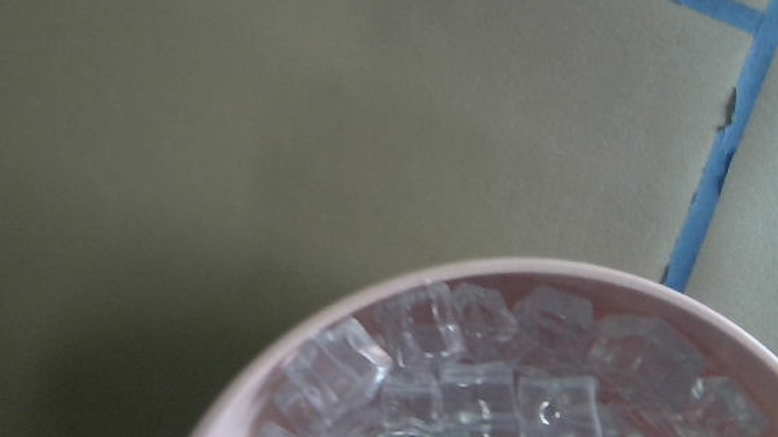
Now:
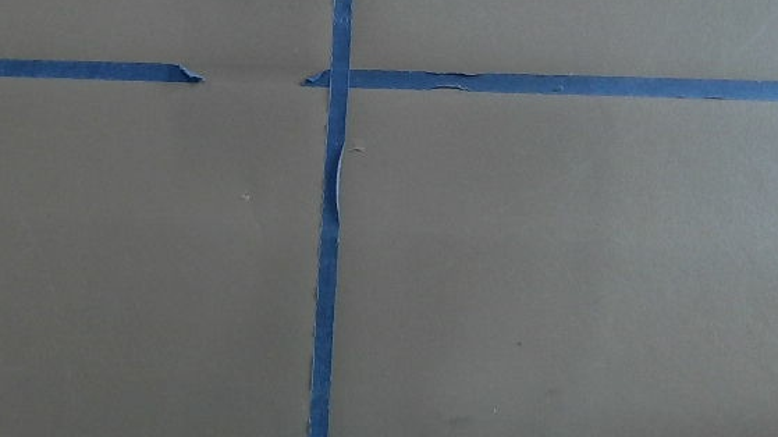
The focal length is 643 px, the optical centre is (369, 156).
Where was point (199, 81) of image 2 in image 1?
out of view
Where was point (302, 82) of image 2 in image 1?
out of view
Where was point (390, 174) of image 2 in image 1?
out of view
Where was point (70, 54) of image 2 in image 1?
out of view
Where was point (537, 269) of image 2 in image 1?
out of view
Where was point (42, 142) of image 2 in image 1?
out of view
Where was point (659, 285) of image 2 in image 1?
[140, 34]
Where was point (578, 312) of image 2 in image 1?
[34, 33]
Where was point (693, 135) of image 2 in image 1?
out of view
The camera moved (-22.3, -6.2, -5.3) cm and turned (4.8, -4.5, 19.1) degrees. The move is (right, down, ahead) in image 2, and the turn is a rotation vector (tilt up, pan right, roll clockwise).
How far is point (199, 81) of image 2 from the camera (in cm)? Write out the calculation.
In image 1: out of view, so can't triangulate
Depth ≈ 34.2 cm
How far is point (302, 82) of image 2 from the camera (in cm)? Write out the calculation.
In image 1: out of view, so can't triangulate
Depth ≈ 33.9 cm
